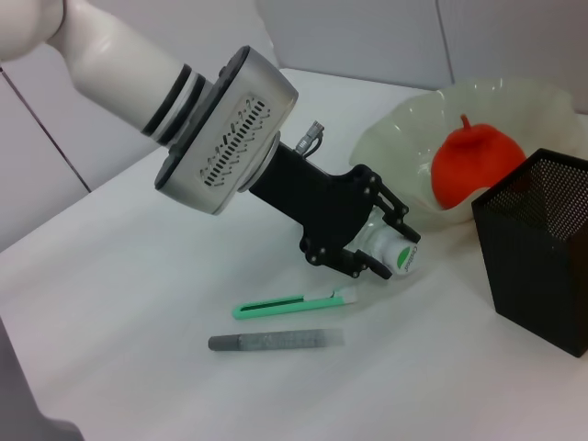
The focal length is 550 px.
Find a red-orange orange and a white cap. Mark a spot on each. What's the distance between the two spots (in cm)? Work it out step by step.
Red-orange orange: at (474, 164), depth ≈ 51.0 cm
White cap: at (401, 259), depth ≈ 47.0 cm
Offset across the image ≈ 11.2 cm
Depth offset = 51.0 − 47.0 = 4.0 cm
Distance = √(offset across the image² + depth offset²) = √(11.2² + 4.0²) = 11.9 cm
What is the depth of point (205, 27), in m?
0.939
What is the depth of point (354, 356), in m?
0.453
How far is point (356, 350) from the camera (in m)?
0.456
